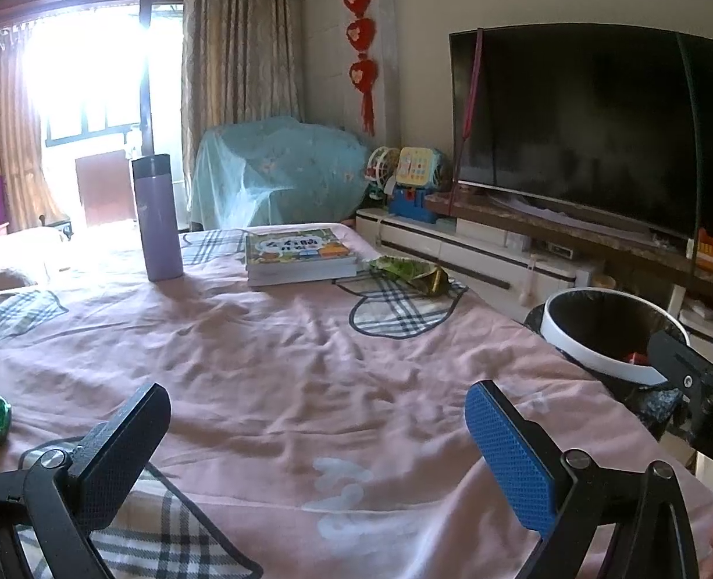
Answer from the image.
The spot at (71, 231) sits 107.3 in from the camera.
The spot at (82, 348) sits 12.1 in from the camera.
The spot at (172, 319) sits 15.1 in from the camera.
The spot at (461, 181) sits 60.9 in from the camera.
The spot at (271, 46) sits 87.1 in from the camera.
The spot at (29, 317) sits 13.6 in from the camera.
